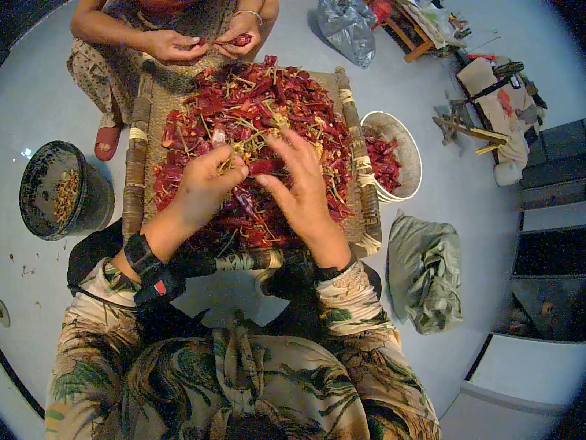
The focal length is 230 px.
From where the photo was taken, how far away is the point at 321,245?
0.32m

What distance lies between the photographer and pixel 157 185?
1.242ft

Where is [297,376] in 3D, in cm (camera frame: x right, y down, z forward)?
(0.8, 17.8, 21.2)

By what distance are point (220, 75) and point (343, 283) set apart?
1.863 feet

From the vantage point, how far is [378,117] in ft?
2.26

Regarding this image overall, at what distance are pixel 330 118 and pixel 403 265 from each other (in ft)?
2.34

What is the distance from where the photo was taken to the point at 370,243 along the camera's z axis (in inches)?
20.29

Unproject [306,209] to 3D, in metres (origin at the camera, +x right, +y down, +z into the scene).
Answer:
(0.018, -0.014, 0.300)

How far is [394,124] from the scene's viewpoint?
0.68m

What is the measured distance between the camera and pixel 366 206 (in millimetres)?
540

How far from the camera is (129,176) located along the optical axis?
1.062ft

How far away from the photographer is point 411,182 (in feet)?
2.39

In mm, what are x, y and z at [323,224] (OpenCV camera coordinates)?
(42, 7, 312)

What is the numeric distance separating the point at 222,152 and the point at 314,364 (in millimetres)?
285

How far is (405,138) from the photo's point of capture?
701mm
